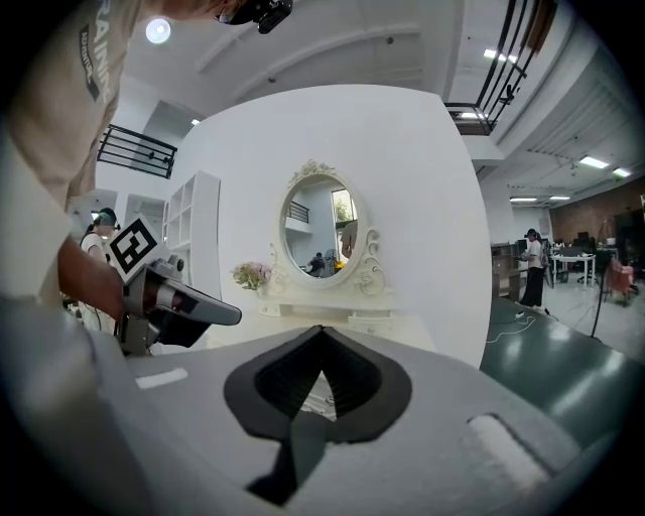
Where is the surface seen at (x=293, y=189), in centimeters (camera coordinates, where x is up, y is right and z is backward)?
(38.2, -17.4, -85.6)

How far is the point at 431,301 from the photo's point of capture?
609mm

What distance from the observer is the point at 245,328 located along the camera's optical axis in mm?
630

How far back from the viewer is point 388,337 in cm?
46.1

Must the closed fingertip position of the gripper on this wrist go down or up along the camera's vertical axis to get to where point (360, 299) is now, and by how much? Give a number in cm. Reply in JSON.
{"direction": "down", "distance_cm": 16.5}

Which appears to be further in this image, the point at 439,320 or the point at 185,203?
the point at 185,203

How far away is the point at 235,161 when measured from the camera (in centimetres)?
116.3

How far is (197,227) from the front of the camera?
104.8cm

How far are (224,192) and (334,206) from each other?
3.621 feet

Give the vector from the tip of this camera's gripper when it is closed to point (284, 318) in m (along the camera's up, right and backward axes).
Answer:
(-0.282, -0.191, -0.630)

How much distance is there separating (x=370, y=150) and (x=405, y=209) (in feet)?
1.233

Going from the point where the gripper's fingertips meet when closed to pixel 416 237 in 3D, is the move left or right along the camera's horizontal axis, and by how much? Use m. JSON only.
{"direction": "right", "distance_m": 0.444}

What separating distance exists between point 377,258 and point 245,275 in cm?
76.2

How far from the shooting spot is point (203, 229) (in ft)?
3.601

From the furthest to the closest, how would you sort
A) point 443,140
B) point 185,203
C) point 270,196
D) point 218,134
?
point 218,134 → point 185,203 → point 270,196 → point 443,140

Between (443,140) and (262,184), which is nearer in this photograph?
(443,140)

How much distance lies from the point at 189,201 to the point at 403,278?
6.168 feet

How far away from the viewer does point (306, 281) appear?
31.89 inches

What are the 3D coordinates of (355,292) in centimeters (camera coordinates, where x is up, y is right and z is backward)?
(-18.7, 15.5, -71.3)

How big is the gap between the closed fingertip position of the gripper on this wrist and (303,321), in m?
0.654

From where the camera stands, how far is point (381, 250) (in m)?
0.703

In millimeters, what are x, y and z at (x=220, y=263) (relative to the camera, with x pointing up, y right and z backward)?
(-84, -918, -1206)

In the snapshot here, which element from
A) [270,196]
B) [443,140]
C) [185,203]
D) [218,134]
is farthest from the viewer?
[218,134]

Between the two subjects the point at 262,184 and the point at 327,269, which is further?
the point at 262,184

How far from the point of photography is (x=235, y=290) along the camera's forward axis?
3.656 feet

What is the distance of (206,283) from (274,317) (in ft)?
2.632

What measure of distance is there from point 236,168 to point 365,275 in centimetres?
137.8
